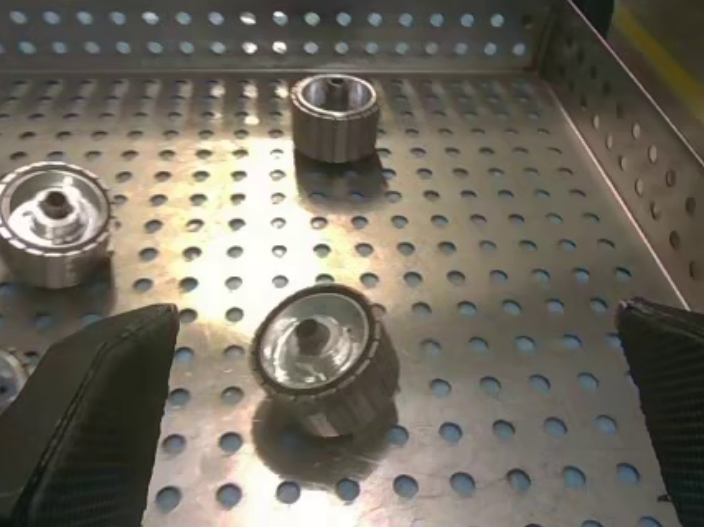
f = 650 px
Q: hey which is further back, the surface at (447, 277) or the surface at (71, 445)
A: The surface at (447, 277)
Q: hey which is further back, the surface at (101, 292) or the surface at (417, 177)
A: The surface at (417, 177)
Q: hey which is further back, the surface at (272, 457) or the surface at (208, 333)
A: The surface at (208, 333)
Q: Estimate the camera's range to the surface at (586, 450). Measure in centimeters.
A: Approx. 17.7 centimeters
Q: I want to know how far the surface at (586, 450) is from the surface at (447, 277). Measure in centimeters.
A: Approx. 7.3 centimeters
